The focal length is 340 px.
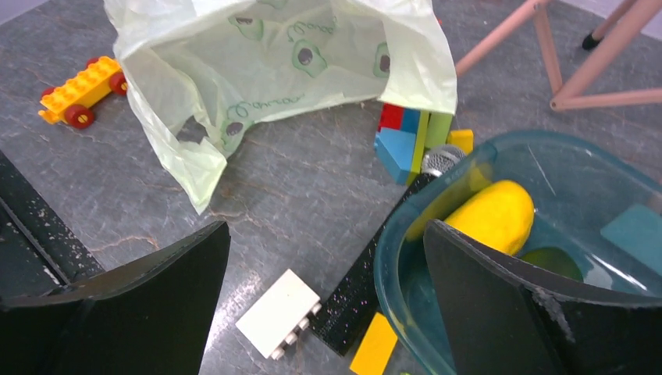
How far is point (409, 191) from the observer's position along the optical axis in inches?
13.38

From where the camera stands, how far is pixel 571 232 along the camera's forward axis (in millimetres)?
336

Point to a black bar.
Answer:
(367, 273)

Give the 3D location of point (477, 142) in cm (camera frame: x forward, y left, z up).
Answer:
(39.7, -17.5, 5.5)

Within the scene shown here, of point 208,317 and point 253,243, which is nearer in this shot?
point 208,317

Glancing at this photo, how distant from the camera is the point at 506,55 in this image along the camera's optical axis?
466mm

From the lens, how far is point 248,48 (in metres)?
0.32

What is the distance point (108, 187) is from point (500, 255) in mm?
402

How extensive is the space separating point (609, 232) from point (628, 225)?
0.02 m

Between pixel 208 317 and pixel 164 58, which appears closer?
pixel 208 317

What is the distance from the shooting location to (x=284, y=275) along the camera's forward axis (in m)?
0.29

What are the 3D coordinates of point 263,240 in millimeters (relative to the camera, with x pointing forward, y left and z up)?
(343, 67, -52)

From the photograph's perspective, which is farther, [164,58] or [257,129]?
[257,129]

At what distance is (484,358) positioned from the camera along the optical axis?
9.4 centimetres

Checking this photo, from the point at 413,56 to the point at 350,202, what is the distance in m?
0.16

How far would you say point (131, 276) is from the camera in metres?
0.09

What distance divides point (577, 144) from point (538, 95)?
0.16 metres

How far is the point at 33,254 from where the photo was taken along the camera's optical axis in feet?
1.10
